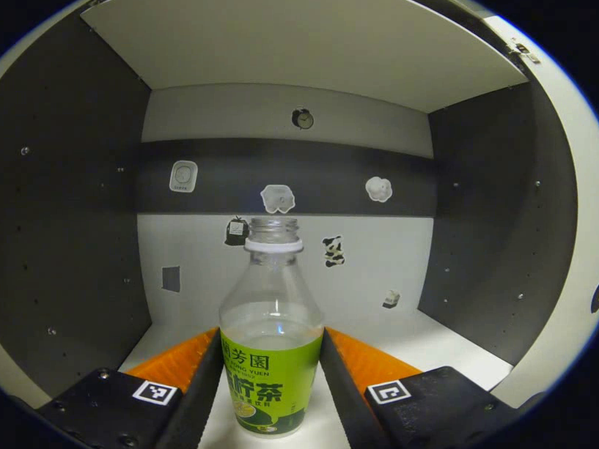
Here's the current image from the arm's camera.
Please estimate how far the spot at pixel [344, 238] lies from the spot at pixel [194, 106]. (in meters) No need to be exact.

About 0.31 m.

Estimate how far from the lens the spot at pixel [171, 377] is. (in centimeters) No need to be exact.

About 7 cm.

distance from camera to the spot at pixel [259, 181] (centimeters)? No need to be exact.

About 30 cm.

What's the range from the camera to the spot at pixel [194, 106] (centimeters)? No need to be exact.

About 28 cm.

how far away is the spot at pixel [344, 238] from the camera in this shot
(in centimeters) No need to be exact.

About 34 cm.

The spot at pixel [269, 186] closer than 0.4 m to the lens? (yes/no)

Yes.

